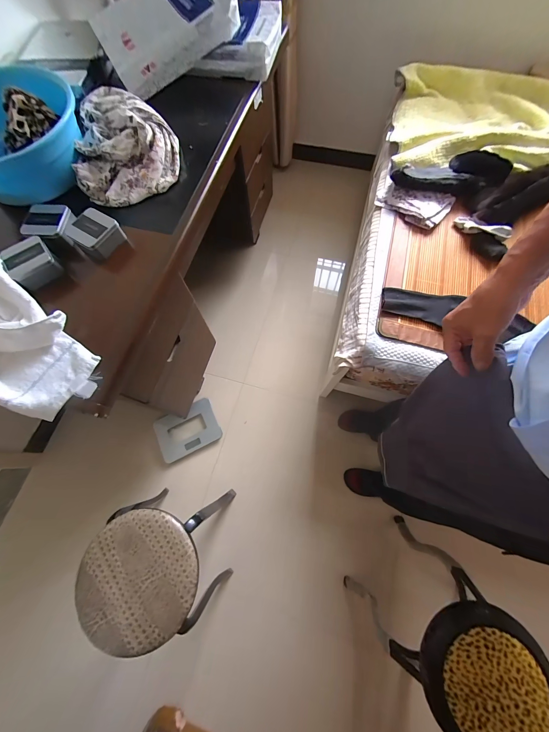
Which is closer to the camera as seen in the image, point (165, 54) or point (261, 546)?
point (165, 54)

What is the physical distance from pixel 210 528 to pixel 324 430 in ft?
2.826

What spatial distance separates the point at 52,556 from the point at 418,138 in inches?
97.08

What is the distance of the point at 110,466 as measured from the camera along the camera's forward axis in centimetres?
157.2

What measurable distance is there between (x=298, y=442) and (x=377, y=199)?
140.6 centimetres

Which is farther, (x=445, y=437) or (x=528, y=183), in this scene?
(x=528, y=183)

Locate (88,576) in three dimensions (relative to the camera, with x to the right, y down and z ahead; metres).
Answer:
(-0.472, 0.532, 0.664)

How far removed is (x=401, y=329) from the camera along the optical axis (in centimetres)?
81.5

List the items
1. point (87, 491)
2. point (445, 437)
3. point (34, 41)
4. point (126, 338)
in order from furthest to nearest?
1. point (87, 491)
2. point (34, 41)
3. point (126, 338)
4. point (445, 437)

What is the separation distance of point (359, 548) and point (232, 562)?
620 millimetres

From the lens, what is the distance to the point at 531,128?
1027 mm

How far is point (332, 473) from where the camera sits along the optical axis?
1.598 meters

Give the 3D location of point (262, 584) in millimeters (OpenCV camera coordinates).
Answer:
(-54, 958, 1151)

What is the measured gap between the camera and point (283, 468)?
64.67 inches

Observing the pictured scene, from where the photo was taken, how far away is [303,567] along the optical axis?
4.042ft

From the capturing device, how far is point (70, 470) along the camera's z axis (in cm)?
143.8

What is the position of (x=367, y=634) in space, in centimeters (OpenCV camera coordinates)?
(36.2, 104.2, 101.8)

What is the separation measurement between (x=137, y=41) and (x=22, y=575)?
6.665ft

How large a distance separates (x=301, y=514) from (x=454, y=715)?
94.6 centimetres

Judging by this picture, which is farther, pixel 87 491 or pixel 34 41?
pixel 87 491

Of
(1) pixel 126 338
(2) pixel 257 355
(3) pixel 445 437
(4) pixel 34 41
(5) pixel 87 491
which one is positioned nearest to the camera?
(3) pixel 445 437

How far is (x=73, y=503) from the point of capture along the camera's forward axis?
140.4 centimetres

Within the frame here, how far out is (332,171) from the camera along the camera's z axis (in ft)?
6.146
